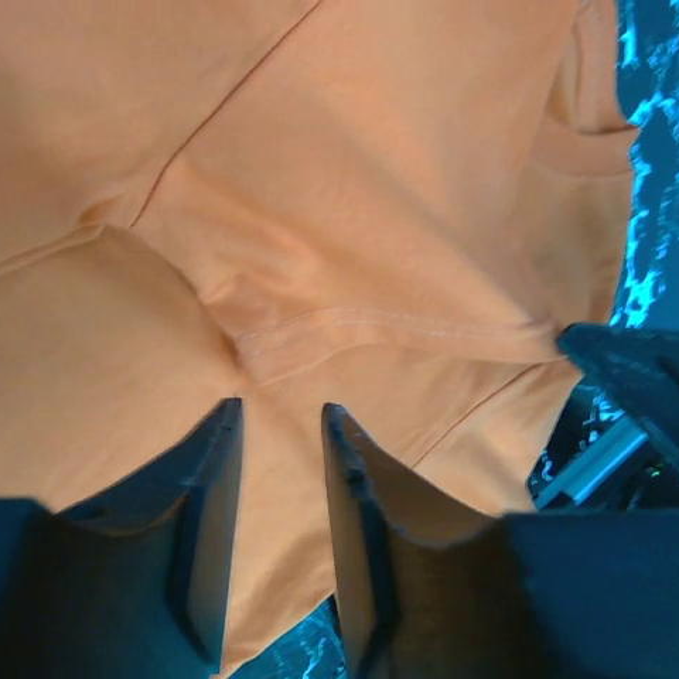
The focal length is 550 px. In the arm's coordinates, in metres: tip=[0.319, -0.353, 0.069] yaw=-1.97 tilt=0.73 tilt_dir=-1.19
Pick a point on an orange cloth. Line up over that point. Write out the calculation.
Orange cloth: pixel (122, 215)
Going straight down, the gripper lands at: (204, 354)
Error right in the image ≈ -0.025 m
Error up in the image ≈ 0.049 m
Image right, in the arm's axes = (cos(yaw), sin(yaw)) = (cos(-1.97), sin(-1.97)) = (-0.389, -0.921)
Image up, in the arm's axes = (-sin(yaw), cos(yaw)) = (0.921, -0.389)
Move = error right · image right + error up · image up = -0.025 · (-0.389, -0.921) + 0.049 · (0.921, -0.389) = (0.055, 0.004) m
New position = tip + move = (0.319, -0.353) + (0.055, 0.004) = (0.374, -0.349) m
Distance to move = √(0.055² + 0.004²) = 0.055 m
Lined up before moving (within 0.02 m)? 0.055 ≥ 0.02, so no
